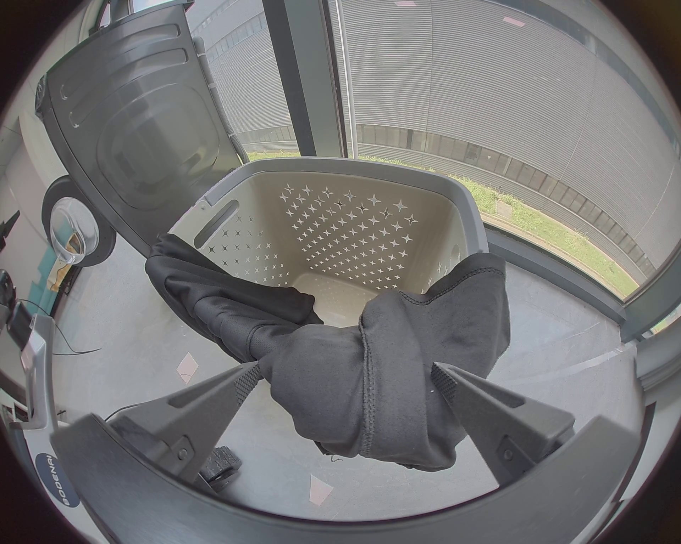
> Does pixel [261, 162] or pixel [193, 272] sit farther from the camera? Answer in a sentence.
Pixel [261, 162] lies farther out.
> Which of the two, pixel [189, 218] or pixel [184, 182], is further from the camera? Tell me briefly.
Pixel [184, 182], by depth.
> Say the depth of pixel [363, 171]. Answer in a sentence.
I'd say 21.1 cm.
